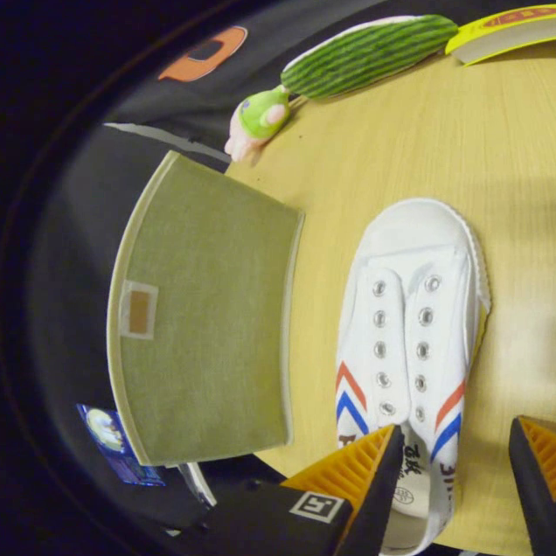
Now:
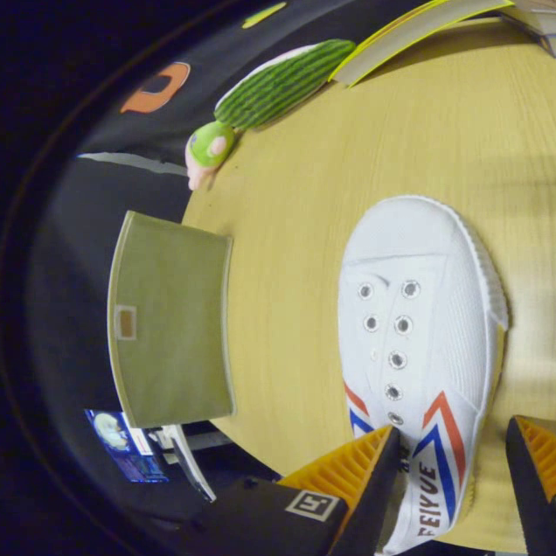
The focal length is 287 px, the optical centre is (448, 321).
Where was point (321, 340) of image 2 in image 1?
[507, 353]
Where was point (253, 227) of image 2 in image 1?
[351, 198]
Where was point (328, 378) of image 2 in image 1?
[514, 405]
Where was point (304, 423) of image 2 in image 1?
hidden
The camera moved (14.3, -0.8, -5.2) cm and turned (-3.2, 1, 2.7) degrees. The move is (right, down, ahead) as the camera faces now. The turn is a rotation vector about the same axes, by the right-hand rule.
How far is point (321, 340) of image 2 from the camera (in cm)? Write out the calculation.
Match in image 1: (507, 353)
Lens distortion: too large to triangulate
Depth by eye ≈ 22.8 cm
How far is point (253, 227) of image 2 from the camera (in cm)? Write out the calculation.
Match in image 1: (351, 198)
Lens distortion: too large to triangulate
Depth by eye ≈ 28.3 cm
